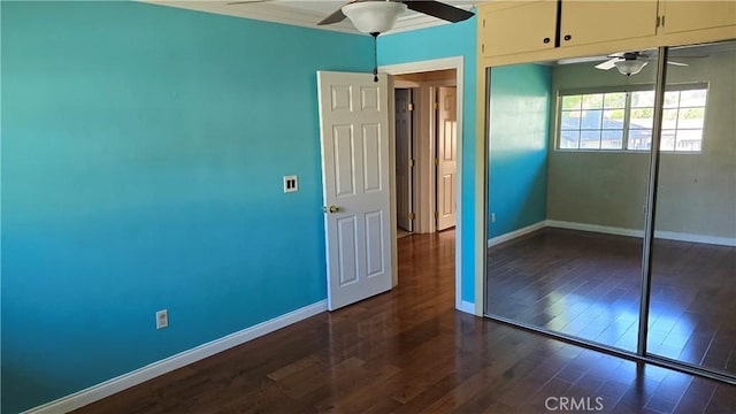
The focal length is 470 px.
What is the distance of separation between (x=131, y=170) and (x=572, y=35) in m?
2.96

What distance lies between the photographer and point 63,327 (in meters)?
2.65

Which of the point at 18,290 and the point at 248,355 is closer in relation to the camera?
the point at 18,290

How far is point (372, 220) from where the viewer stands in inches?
169

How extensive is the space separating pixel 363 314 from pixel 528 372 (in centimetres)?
149

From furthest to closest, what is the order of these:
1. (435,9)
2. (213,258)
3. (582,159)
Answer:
(582,159), (213,258), (435,9)

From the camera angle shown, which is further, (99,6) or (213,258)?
(213,258)

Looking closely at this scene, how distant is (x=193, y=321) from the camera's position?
327 cm

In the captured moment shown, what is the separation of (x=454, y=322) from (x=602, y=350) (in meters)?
1.09

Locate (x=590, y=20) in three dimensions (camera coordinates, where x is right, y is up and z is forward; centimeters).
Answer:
(145, 122, 305)

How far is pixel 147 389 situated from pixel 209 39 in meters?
2.29

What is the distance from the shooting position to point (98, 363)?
111 inches

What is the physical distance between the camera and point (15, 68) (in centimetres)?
234

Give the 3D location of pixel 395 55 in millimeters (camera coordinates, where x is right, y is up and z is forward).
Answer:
(241, 1349, 4176)

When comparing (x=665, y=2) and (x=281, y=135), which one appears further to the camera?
(x=281, y=135)

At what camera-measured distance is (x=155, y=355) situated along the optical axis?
3084 millimetres

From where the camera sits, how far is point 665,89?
293 centimetres

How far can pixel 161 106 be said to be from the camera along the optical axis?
2918mm

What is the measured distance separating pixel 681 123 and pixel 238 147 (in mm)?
3024

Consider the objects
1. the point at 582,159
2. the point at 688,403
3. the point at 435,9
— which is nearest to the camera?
the point at 435,9

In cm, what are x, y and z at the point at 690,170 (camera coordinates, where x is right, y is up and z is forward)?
(232, 26, 336)

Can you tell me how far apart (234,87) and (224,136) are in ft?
1.13

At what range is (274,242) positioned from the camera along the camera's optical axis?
3682mm
